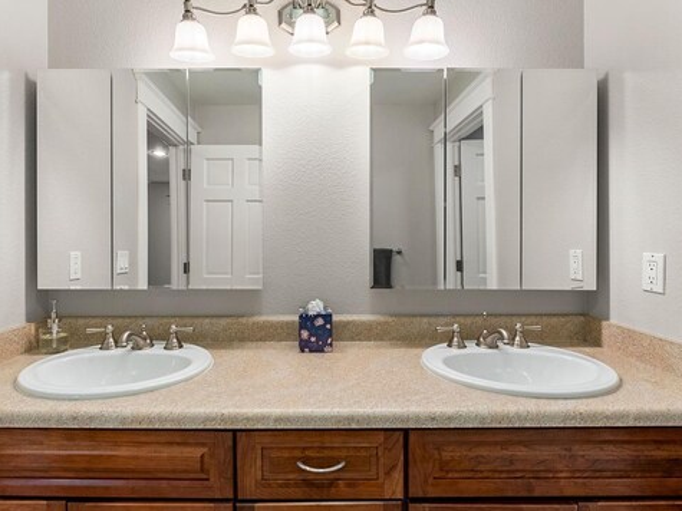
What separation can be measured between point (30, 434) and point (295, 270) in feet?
2.89

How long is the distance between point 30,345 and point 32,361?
0.43 ft

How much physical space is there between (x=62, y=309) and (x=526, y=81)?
1.80 metres

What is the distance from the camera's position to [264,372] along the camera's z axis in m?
1.29

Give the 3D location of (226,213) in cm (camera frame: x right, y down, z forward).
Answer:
(-40, -15, 156)

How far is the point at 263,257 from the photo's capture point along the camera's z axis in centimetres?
160

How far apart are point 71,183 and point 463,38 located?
144 cm

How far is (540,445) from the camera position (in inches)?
41.8

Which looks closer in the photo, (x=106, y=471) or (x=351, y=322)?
(x=106, y=471)

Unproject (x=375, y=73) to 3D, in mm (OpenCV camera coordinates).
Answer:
(116, -622, 1550)

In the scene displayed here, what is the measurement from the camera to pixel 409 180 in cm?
158

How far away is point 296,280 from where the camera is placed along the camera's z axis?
1.63 metres

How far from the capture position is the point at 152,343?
1501 mm

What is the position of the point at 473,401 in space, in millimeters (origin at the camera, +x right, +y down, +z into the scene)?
(300, 332, 1082)

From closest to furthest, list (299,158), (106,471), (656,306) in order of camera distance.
(106,471)
(656,306)
(299,158)

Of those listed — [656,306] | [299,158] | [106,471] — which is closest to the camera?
[106,471]

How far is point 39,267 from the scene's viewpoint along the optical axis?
1.48 m

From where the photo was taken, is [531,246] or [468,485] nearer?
[468,485]

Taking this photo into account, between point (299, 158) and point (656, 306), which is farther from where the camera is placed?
point (299, 158)

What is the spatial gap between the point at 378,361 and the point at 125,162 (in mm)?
1064

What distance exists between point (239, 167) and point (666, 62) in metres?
1.28

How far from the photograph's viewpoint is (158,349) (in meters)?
1.47

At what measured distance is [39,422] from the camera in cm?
99
